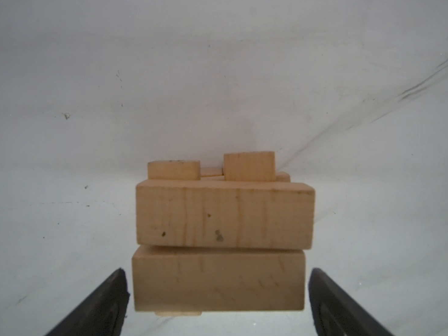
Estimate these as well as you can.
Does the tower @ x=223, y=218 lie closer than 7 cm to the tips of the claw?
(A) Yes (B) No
A
